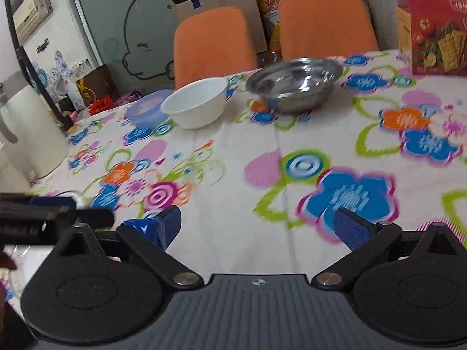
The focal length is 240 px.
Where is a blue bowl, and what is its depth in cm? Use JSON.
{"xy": [144, 116], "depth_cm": 39.0}
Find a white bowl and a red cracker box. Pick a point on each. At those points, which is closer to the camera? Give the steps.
White bowl: pixel (206, 104), depth ≈ 34.0 cm
Red cracker box: pixel (452, 34), depth ≈ 27.9 cm
Comparison: 27.9 < 34.0
Answer: red cracker box
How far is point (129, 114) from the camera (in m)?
0.423
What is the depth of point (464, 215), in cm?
15.1
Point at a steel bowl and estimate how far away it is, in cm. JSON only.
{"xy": [302, 94], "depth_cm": 30.6}
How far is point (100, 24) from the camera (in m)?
1.339
